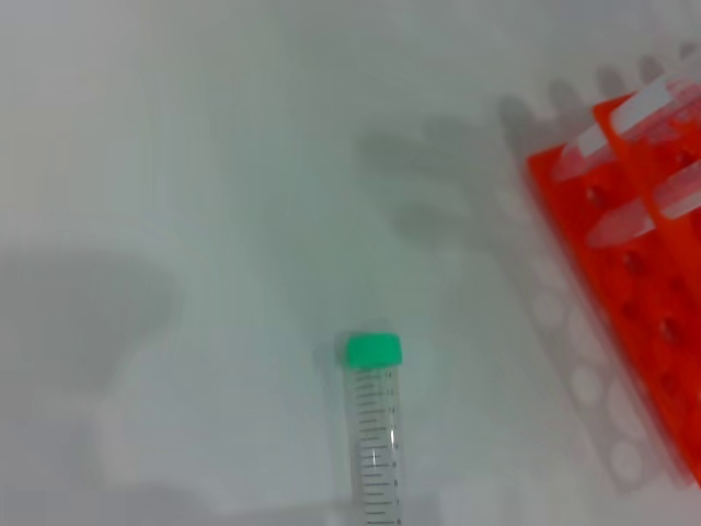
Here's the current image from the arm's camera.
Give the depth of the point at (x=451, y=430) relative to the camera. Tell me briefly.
The camera sees the point at (x=451, y=430) at a depth of 27.1 cm.
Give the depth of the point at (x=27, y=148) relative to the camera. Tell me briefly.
The camera sees the point at (x=27, y=148) at a depth of 24.2 cm.
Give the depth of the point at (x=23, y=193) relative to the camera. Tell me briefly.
The camera sees the point at (x=23, y=193) at a depth of 23.6 cm.
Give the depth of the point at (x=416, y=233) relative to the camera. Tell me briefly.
The camera sees the point at (x=416, y=233) at a depth of 29.4 cm.
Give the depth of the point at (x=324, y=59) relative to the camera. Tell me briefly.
The camera sees the point at (x=324, y=59) at a depth of 30.5 cm.
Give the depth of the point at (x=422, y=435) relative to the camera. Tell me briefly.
The camera sees the point at (x=422, y=435) at a depth of 26.5 cm.
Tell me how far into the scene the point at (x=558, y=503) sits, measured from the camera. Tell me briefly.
In camera coordinates, the point at (x=558, y=503) has a depth of 27.9 cm.
